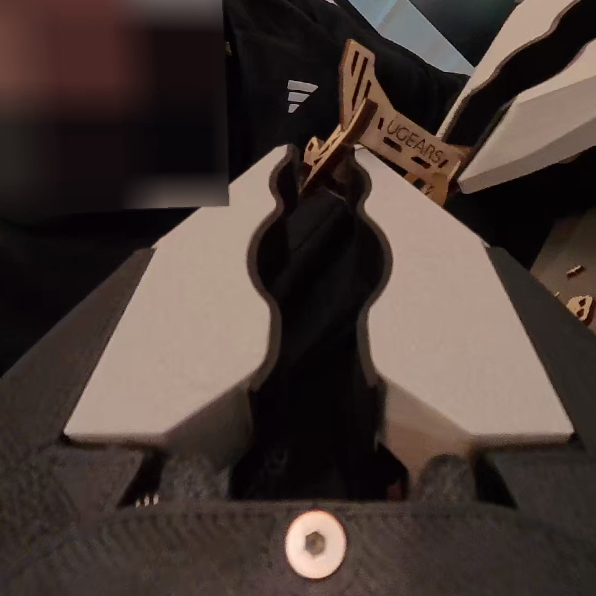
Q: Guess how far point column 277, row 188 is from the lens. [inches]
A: Approx. 4.4 inches.
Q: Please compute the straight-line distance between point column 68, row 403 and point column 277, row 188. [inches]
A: Approx. 2.4 inches.
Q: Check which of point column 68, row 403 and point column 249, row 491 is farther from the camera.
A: Point column 249, row 491.
